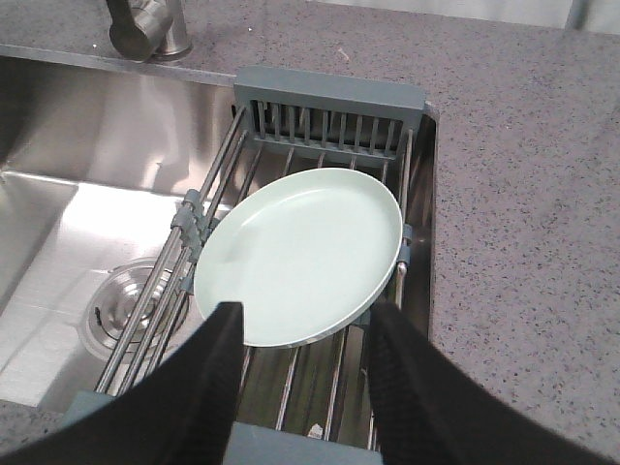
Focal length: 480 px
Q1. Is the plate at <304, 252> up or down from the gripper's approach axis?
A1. Shift down.

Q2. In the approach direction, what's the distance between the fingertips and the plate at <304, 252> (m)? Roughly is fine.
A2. The plate at <304, 252> is 0.24 m ahead.

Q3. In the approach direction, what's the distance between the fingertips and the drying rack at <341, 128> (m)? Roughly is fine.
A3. The drying rack at <341, 128> is 0.37 m ahead.

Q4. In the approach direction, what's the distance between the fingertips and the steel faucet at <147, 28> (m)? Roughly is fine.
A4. The steel faucet at <147, 28> is 0.36 m ahead.

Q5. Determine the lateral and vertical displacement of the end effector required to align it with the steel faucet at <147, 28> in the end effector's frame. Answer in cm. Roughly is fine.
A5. Shift 14 cm left and 7 cm up.

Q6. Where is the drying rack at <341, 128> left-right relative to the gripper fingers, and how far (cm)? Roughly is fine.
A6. Close to 3 cm right.

